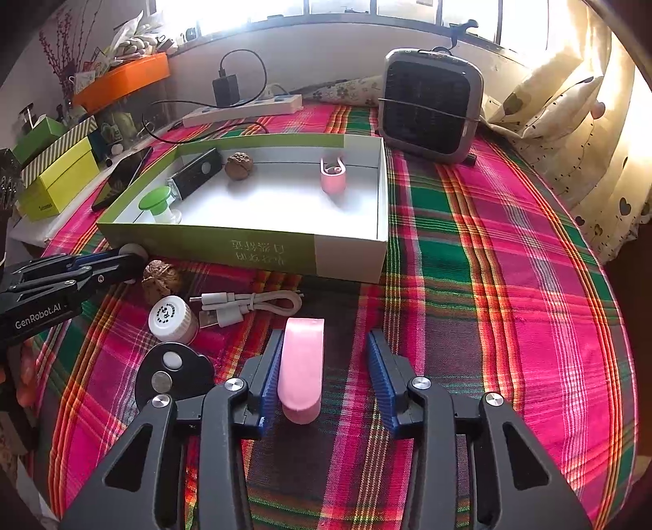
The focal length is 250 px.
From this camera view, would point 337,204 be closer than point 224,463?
No

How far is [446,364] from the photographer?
0.380ft

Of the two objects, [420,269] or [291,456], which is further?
[420,269]

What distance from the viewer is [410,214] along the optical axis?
0.635 feet

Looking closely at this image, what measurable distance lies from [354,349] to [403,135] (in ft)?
0.81

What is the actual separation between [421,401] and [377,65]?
22.49 inches

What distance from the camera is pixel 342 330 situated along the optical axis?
13.2 cm

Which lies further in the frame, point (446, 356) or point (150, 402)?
point (446, 356)

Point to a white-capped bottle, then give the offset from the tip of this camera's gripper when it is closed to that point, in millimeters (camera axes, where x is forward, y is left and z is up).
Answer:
[171,318], offset (-13, 84, 12)

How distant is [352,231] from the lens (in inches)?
6.97

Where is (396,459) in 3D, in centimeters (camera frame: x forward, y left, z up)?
(8.8, -3.3, -8.5)

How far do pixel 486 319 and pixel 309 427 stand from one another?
0.12 meters

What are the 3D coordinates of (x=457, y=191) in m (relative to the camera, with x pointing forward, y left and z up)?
(0.216, -0.133, 0.082)

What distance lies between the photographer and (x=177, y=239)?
147 millimetres

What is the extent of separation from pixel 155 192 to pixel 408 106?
27.1 centimetres

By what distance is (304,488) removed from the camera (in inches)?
3.18

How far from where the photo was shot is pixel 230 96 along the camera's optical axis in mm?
384

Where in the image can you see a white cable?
[249,306]

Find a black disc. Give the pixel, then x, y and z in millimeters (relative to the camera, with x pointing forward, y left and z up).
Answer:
(171,371), at (97, 73, -47)

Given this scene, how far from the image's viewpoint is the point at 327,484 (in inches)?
3.22
